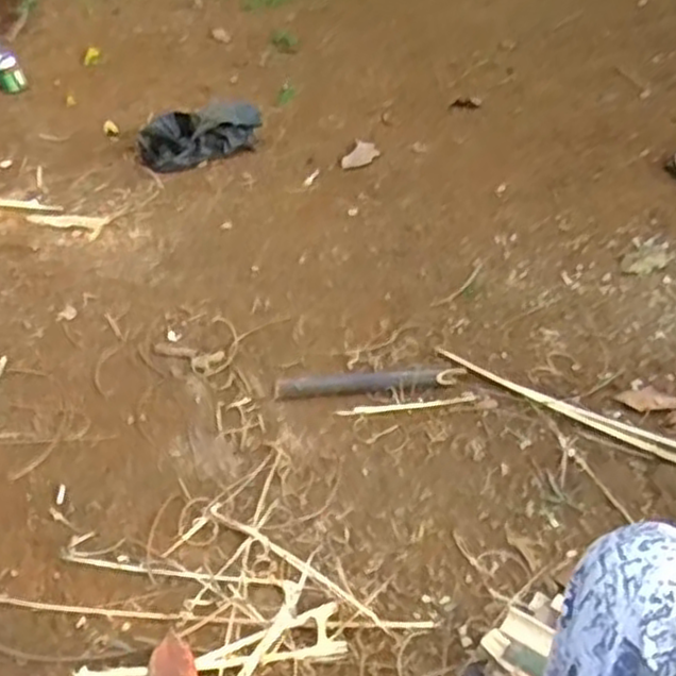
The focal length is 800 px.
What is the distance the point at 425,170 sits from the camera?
6.401ft

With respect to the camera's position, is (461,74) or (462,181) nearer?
(462,181)

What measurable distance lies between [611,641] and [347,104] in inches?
74.72

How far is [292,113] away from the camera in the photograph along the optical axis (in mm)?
2147

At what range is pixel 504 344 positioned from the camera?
143.8 cm

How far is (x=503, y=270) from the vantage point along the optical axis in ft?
5.266

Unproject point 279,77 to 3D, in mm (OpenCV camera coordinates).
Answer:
(-166, -738, 2319)

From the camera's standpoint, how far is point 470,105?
7.182 feet

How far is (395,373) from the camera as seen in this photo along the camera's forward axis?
4.454 feet

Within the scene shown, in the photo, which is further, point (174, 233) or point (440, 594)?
point (174, 233)

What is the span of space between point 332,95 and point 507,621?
5.356 ft

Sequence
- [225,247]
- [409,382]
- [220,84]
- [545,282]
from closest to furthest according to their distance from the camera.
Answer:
[409,382]
[545,282]
[225,247]
[220,84]

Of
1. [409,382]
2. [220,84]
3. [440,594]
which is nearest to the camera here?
[440,594]

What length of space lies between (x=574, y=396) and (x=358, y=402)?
0.362 metres

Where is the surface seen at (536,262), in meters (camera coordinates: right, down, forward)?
(0.398, -0.152, 1.605)

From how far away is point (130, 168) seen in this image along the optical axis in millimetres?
1985

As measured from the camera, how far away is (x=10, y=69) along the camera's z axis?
2313 mm

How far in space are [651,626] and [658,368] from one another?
0.975m

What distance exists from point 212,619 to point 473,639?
342mm

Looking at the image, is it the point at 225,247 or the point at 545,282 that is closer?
the point at 545,282

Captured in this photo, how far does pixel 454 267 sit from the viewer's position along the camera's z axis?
1.630 meters

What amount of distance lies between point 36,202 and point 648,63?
1726mm

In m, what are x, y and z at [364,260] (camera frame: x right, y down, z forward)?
(0.054, -0.158, 1.662)
